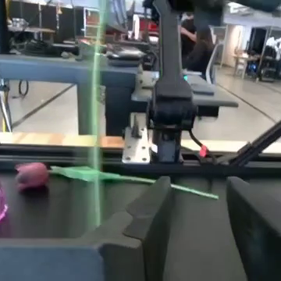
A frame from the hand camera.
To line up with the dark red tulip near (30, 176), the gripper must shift left.
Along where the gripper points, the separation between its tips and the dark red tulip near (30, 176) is 236 millimeters.
